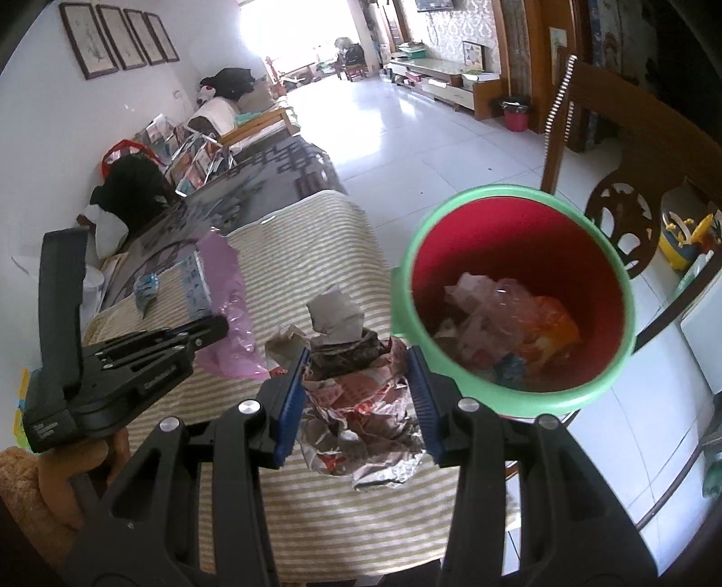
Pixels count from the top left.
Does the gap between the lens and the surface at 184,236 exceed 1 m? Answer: Nope
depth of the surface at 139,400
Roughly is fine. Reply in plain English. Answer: Looks like 0.10 m.
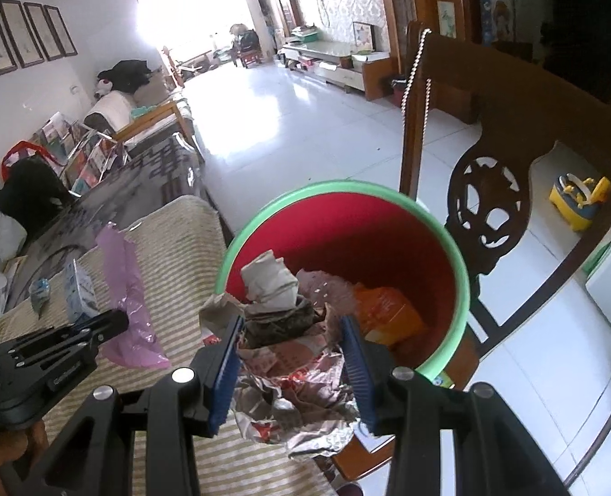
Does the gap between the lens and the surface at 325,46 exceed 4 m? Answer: Nope
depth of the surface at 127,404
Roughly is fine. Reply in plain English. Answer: Looks like 0.06 m.
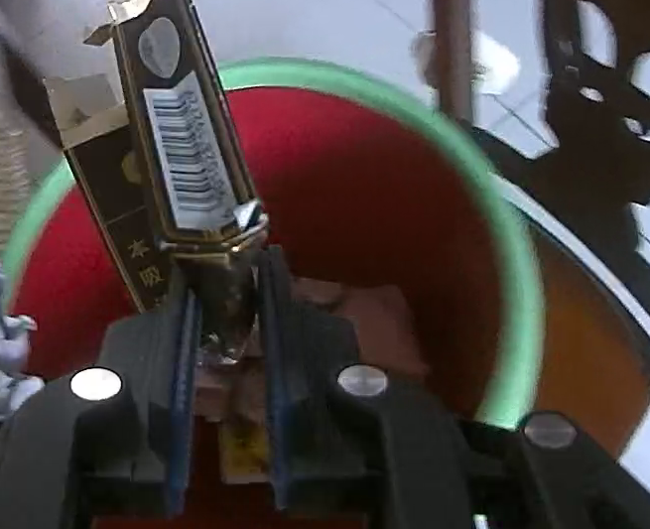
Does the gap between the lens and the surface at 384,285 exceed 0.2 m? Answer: Yep
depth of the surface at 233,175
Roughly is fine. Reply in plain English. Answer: Looks like 0.11 m.
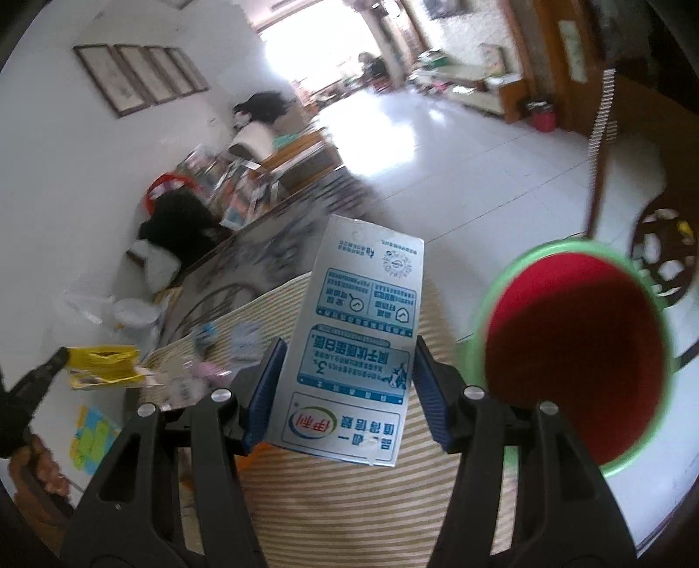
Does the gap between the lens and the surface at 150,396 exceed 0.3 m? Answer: Yep
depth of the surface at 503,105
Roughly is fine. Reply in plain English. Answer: Looks like 1.64 m.
